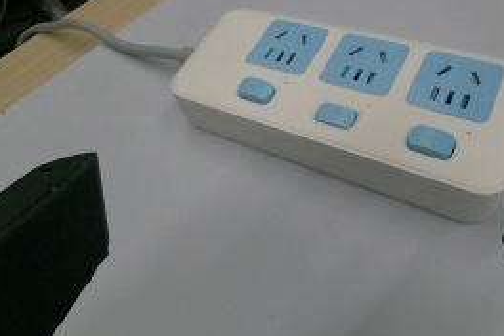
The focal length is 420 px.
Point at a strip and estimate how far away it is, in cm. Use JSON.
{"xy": [361, 105], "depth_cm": 18.6}
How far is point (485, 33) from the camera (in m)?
0.234
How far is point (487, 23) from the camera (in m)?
0.237
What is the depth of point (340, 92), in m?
0.193
